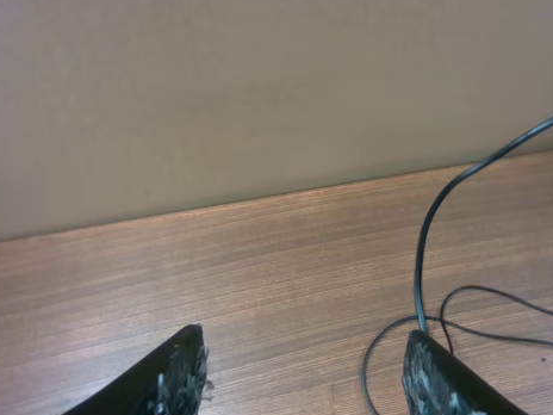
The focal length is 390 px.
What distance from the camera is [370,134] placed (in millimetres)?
544

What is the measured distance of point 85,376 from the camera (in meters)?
0.473

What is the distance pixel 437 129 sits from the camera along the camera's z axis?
549mm

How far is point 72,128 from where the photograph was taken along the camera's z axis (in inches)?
18.93

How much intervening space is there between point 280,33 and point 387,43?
0.410 ft

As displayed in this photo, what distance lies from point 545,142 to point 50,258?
0.785 meters

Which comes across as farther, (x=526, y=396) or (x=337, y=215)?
(x=337, y=215)

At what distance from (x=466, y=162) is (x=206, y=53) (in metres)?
0.437

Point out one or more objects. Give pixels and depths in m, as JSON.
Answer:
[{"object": "beige wall", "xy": [286, 90], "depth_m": 0.471}]

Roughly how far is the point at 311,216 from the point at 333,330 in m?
0.175

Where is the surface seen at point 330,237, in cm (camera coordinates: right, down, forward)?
(7.8, 4.3, 54.5)

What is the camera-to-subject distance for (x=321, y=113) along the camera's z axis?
505 mm

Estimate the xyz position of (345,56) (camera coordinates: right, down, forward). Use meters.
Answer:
(0.080, -0.174, 0.442)

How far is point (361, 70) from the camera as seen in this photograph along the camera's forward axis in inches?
18.12

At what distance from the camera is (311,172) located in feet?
1.944

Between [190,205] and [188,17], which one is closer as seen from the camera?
[188,17]

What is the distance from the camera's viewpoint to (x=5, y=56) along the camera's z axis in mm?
405

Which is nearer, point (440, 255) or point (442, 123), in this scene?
point (440, 255)
